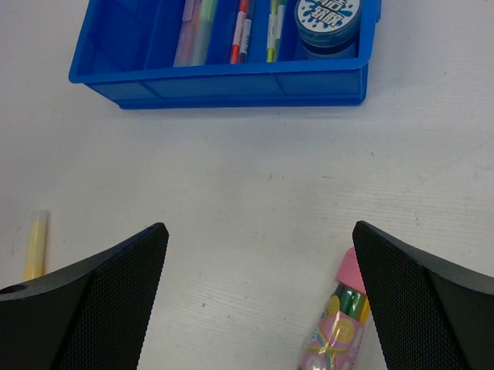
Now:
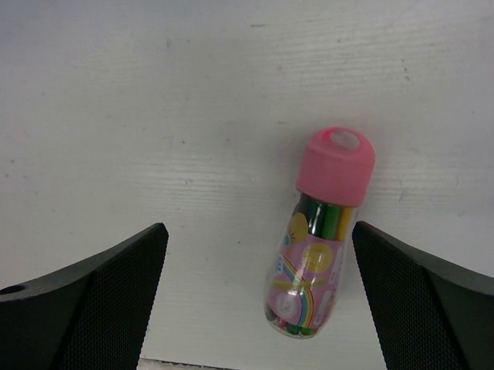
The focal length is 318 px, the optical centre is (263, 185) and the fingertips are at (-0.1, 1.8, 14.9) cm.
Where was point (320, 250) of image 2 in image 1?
[346, 325]
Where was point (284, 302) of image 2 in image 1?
[313, 363]
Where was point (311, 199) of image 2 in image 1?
[345, 287]
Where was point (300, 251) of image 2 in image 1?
[331, 323]
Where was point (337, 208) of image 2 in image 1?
[362, 296]
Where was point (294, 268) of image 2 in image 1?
[325, 335]
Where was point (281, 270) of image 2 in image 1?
[315, 338]
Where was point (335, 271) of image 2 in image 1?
[354, 347]
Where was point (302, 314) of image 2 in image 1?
out of view
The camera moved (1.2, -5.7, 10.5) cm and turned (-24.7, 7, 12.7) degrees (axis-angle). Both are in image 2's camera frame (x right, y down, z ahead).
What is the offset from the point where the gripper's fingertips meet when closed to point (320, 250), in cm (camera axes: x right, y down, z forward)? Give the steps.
Same point in image 1: (346, 325)
Lens distortion: small
With the camera's turn undone = (346, 325) rotated by (24.7, -7, -12.7) degrees = (312, 164)
Parallax in y = 164 - 250 = -86 px
Pixels from centre = 164 - 185 = -21 px
Depth = (focal length * move down - pixels from centre * move ahead) / parallax = (318 * (-5.7) - (-21) * 10.5) / (-86) = (-1812.6 - (-220.5)) / (-86) = -1592.1 / (-86) = 18.5 cm
Right of the camera = (x - centre x) * depth / focal length = (320 - 263) * 18.5 / 318 = 3.3 cm
Down from the camera = (y - centre y) * depth / focal length = (250 - 185) * 18.5 / 318 = 3.8 cm
Offset = (right, down, depth) - fingertips = (3.3, 3.8, 18.5) - (-0.1, 1.8, 14.9) = (3.4, 2.0, 3.6) cm
Between the fingers? no
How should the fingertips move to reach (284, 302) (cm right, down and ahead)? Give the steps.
Same point in image 1: (313, 363)
Lens distortion: small
With the camera's turn undone = (313, 363) rotated by (24.7, -7, -12.7) degrees = (289, 201)
Parallax in y = 201 - 302 = -101 px
Pixels from centre = 201 - 185 = 16 px
Depth = (focal length * move down - pixels from centre * move ahead) / parallax = (318 * (-5.7) - 16 * 10.5) / (-101) = (-1812.6 - 168) / (-101) = -1980.6 / (-101) = 19.6 cm
Right of the camera = (x - centre x) * depth / focal length = (284 - 263) * 19.6 / 318 = 1.3 cm
Down from the camera = (y - centre y) * depth / focal length = (302 - 185) * 19.6 / 318 = 7.2 cm
Offset = (right, down, depth) - fingertips = (1.3, 7.2, 19.6) - (-0.1, 1.8, 14.9) = (1.4, 5.4, 4.7) cm
Between the fingers? no
